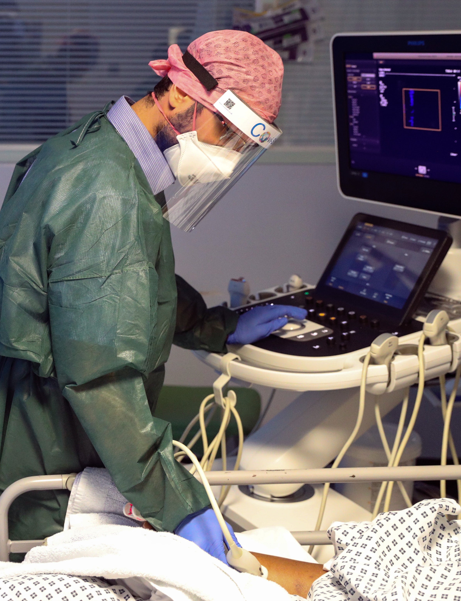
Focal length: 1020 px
- For the blue nitrile glove at pixel (263,322) and the pink surgical cap at pixel (229,70), which is farther from the camera?
- The blue nitrile glove.
- How far off is the pink surgical cap at pixel (229,70) from the blue nitrile glove at pixel (263,322)?
- 0.60 m.
- What length does the pink surgical cap at pixel (229,70) have?
- 0.25 m.
